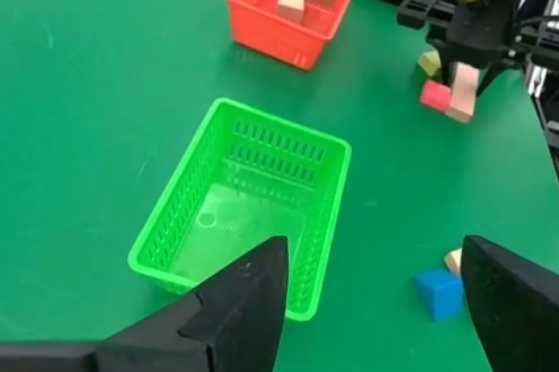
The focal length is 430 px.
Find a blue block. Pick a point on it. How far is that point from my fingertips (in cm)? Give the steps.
Where the fingertips would meet: pixel (374, 261), depth: about 11.0 cm
Blue block: pixel (438, 282), depth: about 33.7 cm
Ahead = object depth - fingertip depth = 33.7 - 11.0 = 22.7 cm
Right of the fingertips: about 7.2 cm
Down from the fingertips: about 5.6 cm
Straight-line distance = sqrt(ahead^2 + right^2 + down^2) = sqrt(22.7^2 + 7.2^2 + 5.6^2) = 24.5 cm
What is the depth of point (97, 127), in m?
0.34
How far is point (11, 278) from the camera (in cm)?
26.2
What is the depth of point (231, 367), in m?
0.07
